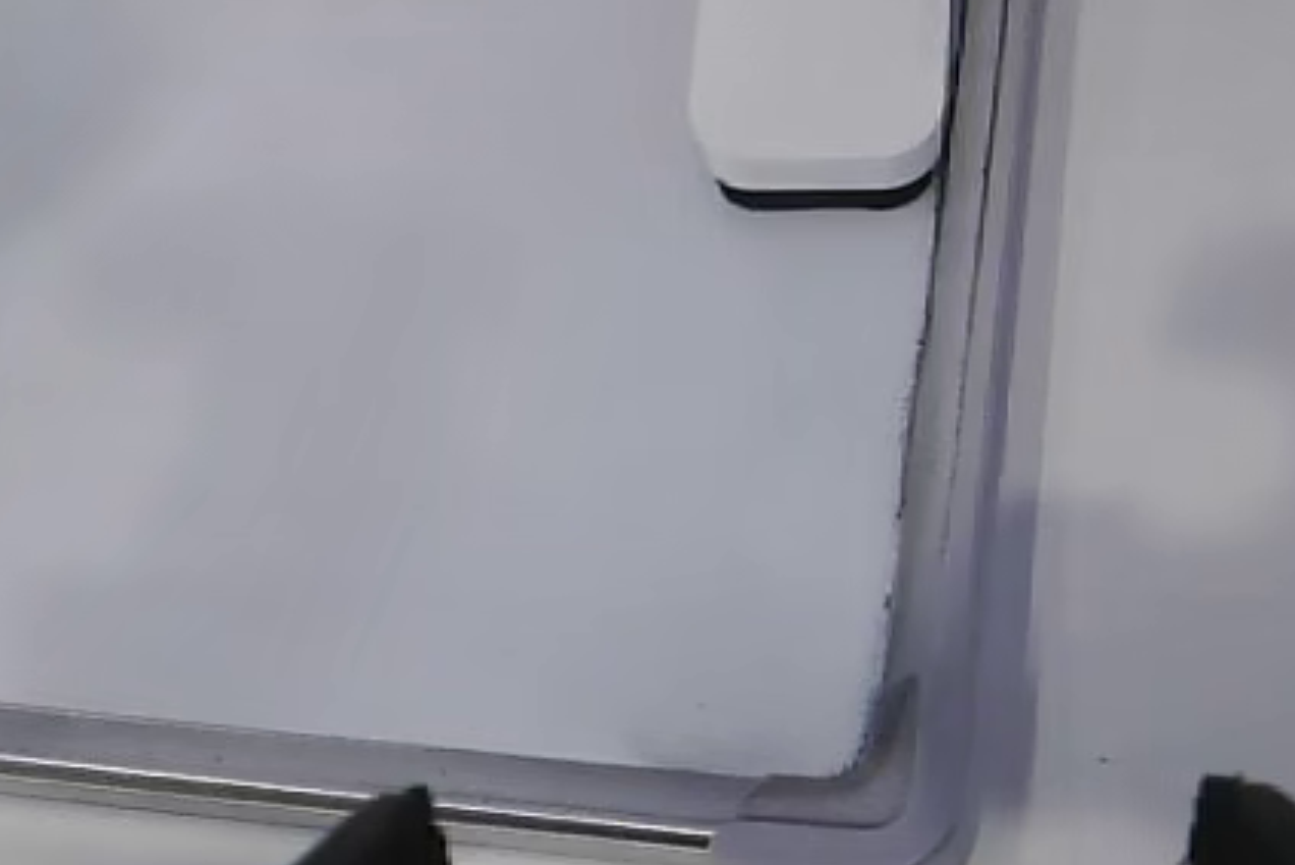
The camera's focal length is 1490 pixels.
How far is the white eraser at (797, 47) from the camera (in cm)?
36.4
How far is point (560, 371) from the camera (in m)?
0.370
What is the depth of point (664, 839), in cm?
30.2
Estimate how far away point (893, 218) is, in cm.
37.7
